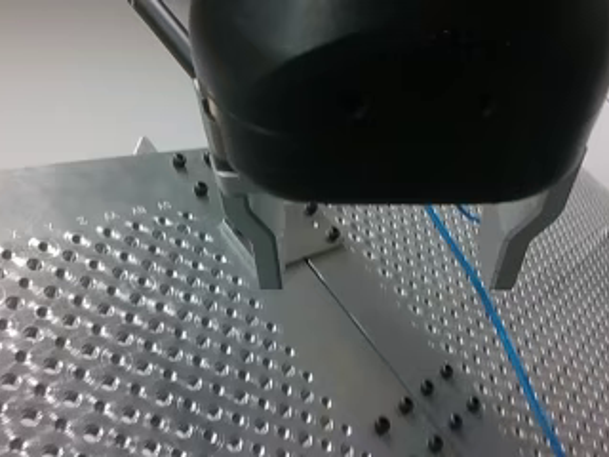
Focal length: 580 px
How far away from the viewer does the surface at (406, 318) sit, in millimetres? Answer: Roughly 455 millimetres
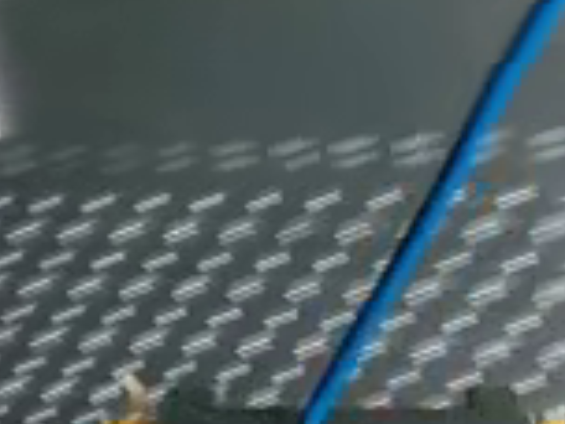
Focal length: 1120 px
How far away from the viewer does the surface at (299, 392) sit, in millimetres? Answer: Roughly 371 millimetres
